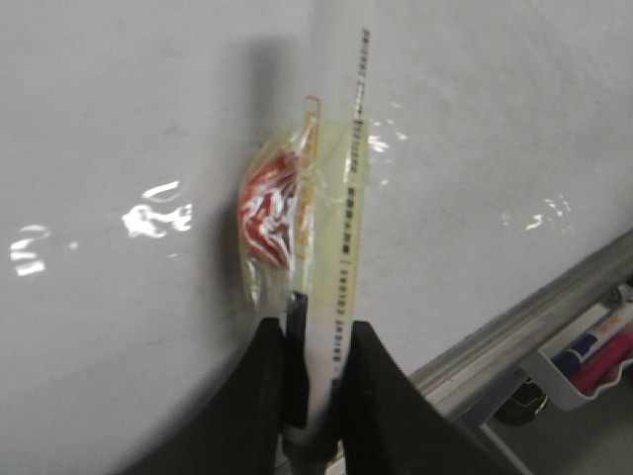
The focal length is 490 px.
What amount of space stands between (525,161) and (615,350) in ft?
0.911

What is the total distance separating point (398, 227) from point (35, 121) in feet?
0.378

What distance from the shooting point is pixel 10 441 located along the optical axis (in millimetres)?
113

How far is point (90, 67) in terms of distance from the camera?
0.117 meters

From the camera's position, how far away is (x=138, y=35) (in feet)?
0.402

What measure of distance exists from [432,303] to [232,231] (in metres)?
0.088

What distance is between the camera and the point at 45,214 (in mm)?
114

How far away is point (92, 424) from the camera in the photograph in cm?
12.2

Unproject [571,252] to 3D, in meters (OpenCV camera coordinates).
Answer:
(0.117, 0.016, 0.227)

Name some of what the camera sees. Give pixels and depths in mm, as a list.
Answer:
- marker (340, 288): 100 mm

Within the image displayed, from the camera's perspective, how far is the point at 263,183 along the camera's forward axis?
0.372 ft

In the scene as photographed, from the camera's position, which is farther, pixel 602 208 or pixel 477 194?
pixel 602 208

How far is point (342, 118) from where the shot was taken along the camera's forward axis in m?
0.099

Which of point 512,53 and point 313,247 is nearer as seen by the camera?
point 313,247

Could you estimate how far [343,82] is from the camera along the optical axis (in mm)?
99

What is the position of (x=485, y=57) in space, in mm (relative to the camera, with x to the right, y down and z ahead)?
(66, -63, 194)

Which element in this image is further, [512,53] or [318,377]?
[512,53]
